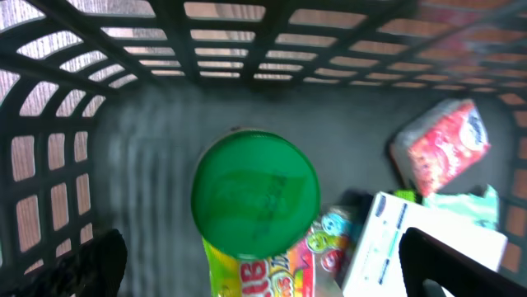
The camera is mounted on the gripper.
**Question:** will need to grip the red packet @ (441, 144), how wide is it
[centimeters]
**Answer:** 6 centimeters

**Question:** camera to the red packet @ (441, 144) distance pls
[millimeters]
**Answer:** 215 millimeters

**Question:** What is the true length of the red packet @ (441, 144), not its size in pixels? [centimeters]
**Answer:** 8 centimeters

